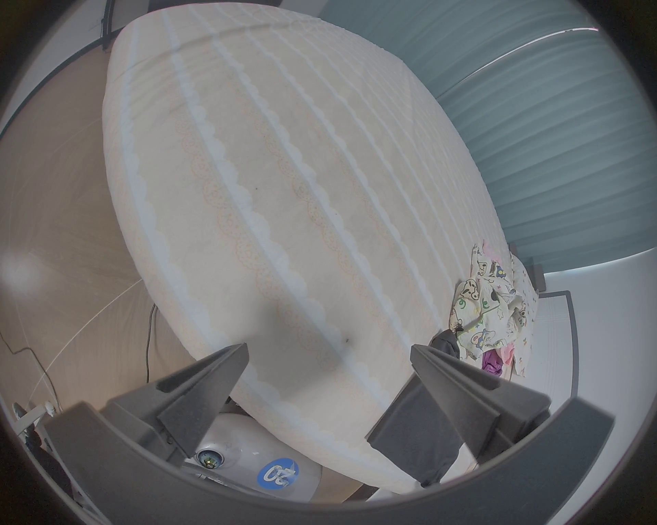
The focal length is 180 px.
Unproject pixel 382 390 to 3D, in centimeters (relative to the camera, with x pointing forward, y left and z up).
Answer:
(17.6, -6.5, -15.0)

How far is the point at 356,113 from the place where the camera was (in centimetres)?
24.4

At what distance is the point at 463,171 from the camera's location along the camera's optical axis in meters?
0.535

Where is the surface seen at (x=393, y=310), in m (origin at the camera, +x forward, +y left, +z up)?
(0.203, -0.079, -0.058)

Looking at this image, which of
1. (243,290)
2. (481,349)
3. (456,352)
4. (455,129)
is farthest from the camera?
(455,129)

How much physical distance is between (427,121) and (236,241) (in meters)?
0.691

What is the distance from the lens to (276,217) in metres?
0.150

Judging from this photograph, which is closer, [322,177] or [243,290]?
[243,290]

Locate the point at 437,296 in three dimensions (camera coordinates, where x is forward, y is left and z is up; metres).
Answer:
(0.262, -0.182, -0.056)

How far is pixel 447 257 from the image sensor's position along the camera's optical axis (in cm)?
30.4

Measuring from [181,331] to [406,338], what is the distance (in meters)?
0.240

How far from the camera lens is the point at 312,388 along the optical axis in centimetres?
13.9

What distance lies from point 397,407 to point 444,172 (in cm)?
52.9

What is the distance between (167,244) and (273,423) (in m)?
0.167

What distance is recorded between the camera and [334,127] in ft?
0.687

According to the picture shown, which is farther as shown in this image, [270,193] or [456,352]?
[456,352]

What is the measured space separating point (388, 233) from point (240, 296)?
0.607ft

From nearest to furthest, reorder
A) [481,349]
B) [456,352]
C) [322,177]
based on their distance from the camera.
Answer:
[322,177] → [456,352] → [481,349]

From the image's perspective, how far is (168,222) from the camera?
10.5 cm

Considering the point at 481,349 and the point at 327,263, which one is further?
the point at 481,349

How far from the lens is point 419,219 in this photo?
10.59 inches

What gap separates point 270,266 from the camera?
14.1 centimetres

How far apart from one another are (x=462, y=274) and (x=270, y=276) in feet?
1.304
